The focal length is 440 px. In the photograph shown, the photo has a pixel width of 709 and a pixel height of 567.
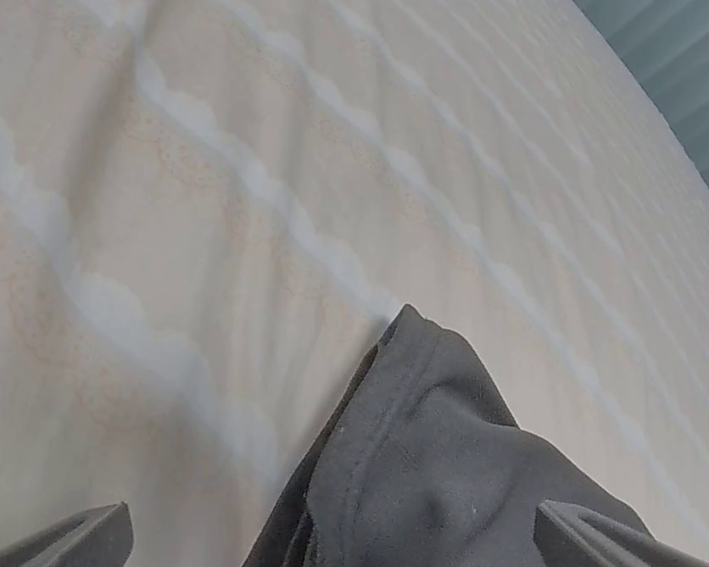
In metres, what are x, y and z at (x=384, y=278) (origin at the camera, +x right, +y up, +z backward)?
(0.013, 0.002, -0.186)

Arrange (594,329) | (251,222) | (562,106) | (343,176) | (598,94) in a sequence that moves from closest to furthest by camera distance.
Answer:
1. (251,222)
2. (343,176)
3. (594,329)
4. (562,106)
5. (598,94)

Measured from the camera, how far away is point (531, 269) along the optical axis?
10.15 inches

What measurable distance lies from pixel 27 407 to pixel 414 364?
0.395 ft

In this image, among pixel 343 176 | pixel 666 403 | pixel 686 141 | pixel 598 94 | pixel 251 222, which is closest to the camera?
pixel 251 222

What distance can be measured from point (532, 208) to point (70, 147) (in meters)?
0.270

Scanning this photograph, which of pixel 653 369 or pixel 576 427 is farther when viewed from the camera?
pixel 653 369

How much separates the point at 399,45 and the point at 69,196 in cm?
24.0

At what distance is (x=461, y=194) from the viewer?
0.244 m

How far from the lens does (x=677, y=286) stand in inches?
17.52

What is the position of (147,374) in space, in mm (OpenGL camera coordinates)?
(-59, -26, -116)

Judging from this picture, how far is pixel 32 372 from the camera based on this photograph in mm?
97

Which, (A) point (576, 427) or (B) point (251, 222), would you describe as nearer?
(B) point (251, 222)

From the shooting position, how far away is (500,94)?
340 mm

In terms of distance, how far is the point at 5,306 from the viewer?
0.318 feet

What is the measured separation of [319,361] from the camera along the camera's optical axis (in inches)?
6.00

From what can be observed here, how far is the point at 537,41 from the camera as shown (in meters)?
0.490

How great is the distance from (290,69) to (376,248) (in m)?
0.100

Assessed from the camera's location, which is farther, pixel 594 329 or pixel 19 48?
pixel 594 329

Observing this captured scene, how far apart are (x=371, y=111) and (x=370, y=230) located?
0.257 feet

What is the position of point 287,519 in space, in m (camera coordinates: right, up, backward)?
(-0.020, -0.071, -0.120)

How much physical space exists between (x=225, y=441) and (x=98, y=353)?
45mm

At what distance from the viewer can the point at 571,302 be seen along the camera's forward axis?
27.2cm
